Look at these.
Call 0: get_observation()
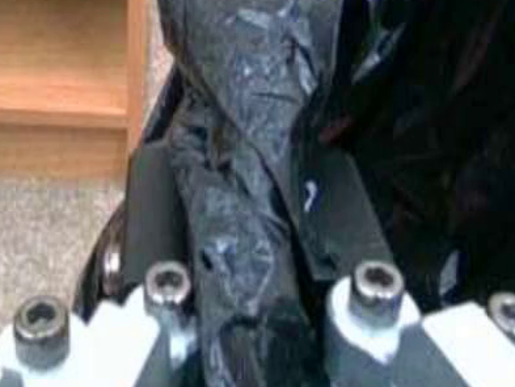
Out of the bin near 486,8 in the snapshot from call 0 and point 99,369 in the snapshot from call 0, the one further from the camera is the bin near 486,8 in the snapshot from call 0.
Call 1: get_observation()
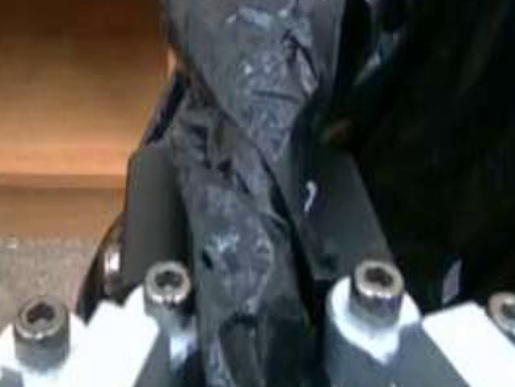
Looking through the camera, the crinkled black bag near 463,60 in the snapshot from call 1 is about 18.4 centimeters away.
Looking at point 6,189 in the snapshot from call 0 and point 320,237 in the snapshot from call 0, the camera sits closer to point 320,237 in the snapshot from call 0.
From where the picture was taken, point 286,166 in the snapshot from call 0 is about 10.7 centimeters away.
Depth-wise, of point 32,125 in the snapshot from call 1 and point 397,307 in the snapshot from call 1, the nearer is point 397,307 in the snapshot from call 1.
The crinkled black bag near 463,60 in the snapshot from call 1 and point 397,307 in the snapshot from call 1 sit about 10.1 centimeters from each other.
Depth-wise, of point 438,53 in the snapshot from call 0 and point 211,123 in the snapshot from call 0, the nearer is point 211,123 in the snapshot from call 0.
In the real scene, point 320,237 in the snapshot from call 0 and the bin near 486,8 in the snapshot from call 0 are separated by 9.3 centimeters, point to point.
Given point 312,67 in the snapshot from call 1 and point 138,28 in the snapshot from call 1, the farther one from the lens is point 138,28 in the snapshot from call 1.
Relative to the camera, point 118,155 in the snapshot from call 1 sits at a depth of 59.5 centimeters.
